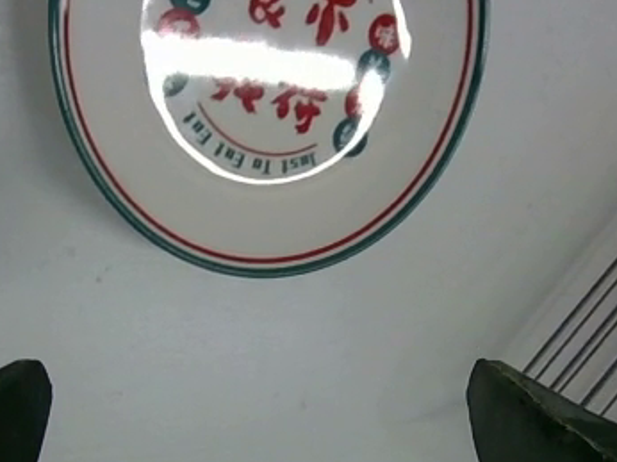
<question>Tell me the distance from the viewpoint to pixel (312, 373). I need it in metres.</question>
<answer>0.385</answer>
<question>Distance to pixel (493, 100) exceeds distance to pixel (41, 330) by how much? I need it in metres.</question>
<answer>0.086</answer>
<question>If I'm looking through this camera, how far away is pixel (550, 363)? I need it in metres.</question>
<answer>0.481</answer>
